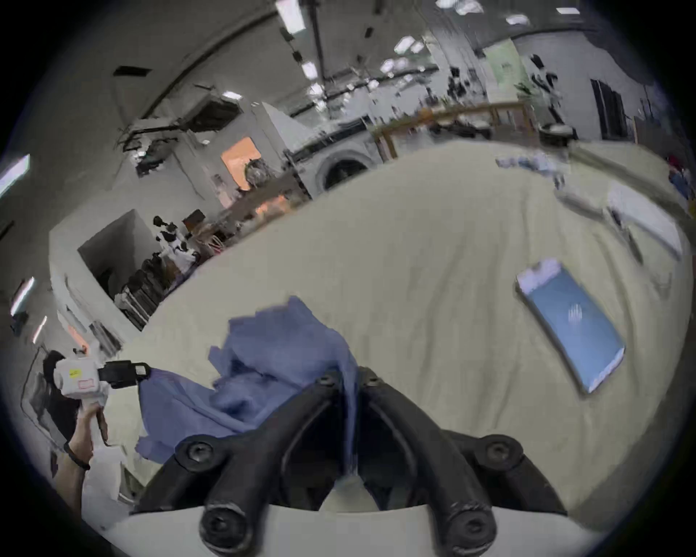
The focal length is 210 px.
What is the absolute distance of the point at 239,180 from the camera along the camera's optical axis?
544.8 cm

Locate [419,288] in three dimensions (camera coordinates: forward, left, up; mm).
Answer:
(257, -93, -13)

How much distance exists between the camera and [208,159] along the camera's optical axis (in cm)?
471.1

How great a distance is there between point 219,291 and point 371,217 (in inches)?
20.42

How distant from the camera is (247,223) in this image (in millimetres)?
2022

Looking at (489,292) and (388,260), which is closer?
(489,292)

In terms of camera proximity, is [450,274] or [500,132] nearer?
[450,274]

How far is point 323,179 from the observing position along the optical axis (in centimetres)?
137.2

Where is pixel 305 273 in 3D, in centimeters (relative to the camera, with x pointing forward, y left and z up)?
(41.9, 8.9, 1.1)

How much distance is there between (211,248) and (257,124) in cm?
388.9

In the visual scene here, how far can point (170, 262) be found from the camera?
3707 millimetres

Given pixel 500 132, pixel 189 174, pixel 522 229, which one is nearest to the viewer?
pixel 522 229

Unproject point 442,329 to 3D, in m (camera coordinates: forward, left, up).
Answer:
(0.202, -0.101, -0.055)

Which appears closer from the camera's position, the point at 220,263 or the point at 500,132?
the point at 220,263

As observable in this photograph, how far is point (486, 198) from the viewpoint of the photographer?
1.085 feet

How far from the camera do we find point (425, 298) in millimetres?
242

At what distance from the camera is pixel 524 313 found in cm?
16.2

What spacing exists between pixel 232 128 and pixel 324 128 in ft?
11.152

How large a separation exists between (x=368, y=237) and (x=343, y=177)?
46.48 inches

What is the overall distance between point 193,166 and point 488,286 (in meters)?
7.034

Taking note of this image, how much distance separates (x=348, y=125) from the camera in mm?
1165

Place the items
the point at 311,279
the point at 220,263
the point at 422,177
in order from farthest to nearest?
the point at 220,263 → the point at 422,177 → the point at 311,279

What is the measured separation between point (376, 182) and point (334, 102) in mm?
8043
